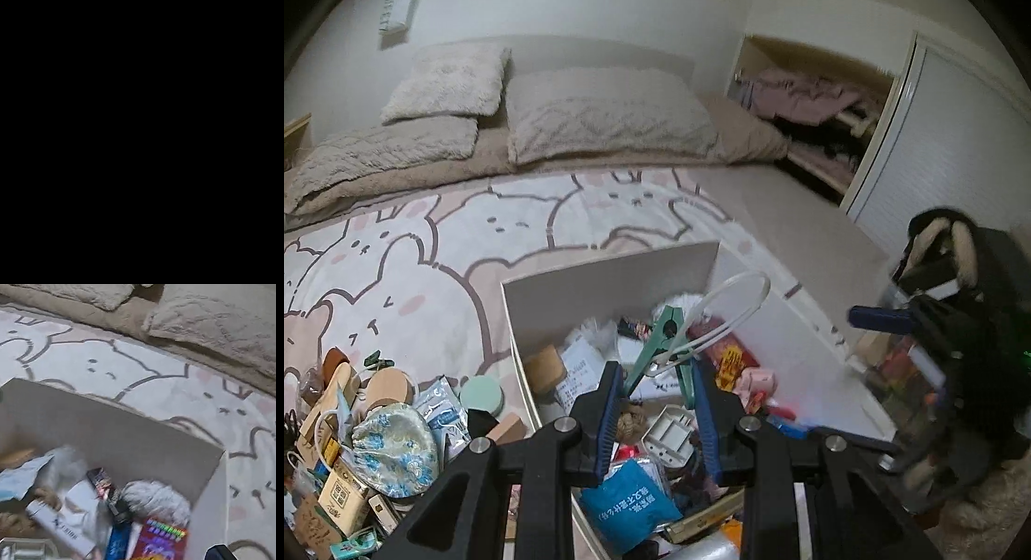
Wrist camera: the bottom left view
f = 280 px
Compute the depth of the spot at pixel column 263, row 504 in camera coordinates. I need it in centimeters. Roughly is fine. 40
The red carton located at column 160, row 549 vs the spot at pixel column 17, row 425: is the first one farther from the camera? No
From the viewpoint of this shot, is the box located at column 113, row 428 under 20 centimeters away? No
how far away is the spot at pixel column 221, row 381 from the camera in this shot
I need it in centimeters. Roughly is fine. 70
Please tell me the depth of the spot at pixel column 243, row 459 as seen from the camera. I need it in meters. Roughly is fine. 0.48
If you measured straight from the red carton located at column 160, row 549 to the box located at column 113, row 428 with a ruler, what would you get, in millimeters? 143
